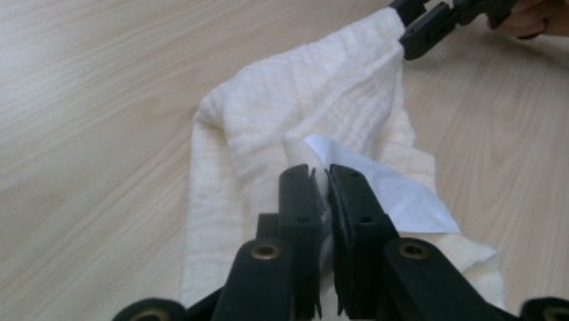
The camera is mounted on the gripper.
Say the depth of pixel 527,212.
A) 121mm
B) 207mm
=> B
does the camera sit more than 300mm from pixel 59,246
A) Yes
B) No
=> B
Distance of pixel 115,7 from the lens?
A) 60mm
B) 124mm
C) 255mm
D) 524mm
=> C
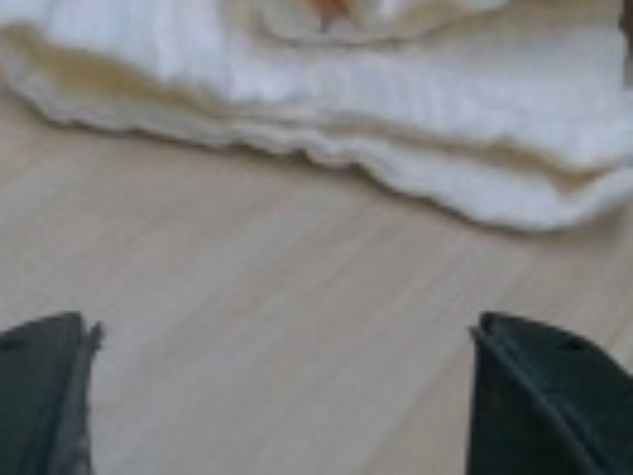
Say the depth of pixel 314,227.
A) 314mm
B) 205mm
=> B
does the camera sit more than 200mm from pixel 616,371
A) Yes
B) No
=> B
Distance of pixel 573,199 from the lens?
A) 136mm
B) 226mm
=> B
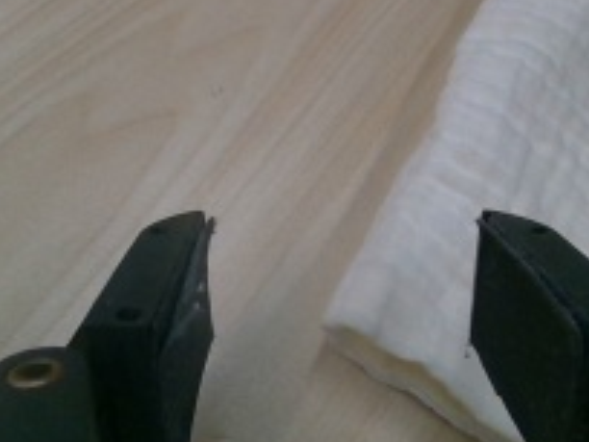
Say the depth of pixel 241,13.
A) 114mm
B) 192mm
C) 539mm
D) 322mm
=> B
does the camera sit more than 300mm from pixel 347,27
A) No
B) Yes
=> A
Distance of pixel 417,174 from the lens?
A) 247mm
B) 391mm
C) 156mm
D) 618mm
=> C
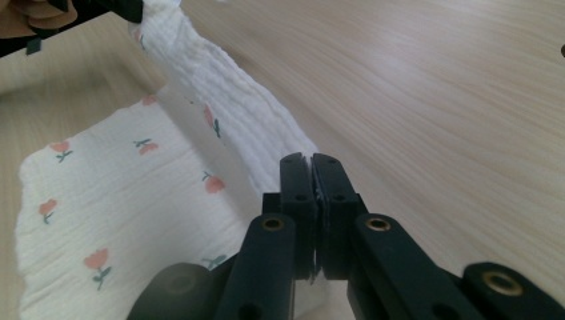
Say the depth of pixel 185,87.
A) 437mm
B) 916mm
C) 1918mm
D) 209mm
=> D
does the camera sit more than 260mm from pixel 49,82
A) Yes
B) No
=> A
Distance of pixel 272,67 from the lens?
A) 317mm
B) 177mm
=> A
